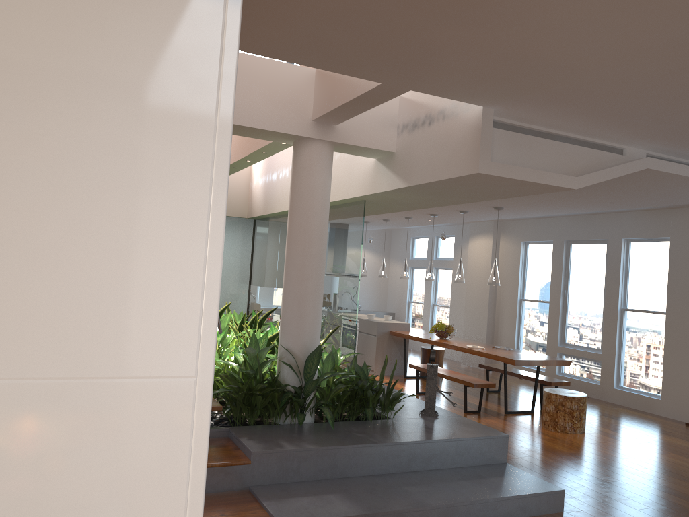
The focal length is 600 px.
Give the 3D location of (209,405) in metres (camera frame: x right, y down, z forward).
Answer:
(-0.25, 0.27, 1.10)

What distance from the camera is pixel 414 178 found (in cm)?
465

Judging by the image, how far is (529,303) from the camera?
10.2 m

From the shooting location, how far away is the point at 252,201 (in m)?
8.61

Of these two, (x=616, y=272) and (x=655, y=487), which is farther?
(x=616, y=272)

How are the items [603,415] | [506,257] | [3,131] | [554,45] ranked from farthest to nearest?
[506,257]
[603,415]
[554,45]
[3,131]

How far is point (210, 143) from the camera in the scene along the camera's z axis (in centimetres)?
109

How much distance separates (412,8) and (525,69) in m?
0.93

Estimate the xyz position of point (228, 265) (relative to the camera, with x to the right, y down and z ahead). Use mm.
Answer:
(-1709, 104, 8788)

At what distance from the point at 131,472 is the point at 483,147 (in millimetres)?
3368

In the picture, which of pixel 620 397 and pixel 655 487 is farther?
pixel 620 397

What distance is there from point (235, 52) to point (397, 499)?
10.8 feet

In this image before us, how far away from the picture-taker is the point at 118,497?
1029 millimetres

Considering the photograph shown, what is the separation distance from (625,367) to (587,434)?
2.36 metres

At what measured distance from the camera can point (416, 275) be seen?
44.4 feet

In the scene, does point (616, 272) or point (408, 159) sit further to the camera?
point (616, 272)

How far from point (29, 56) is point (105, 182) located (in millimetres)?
228

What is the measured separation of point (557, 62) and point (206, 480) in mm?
3132

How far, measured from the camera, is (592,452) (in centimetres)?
573

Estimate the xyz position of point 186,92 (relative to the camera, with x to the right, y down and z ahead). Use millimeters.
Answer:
(-285, -299, 1074)

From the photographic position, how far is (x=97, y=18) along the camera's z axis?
3.32 feet

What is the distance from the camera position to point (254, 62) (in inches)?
174

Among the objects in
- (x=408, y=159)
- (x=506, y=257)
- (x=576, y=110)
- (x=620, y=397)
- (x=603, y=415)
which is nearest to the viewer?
(x=576, y=110)
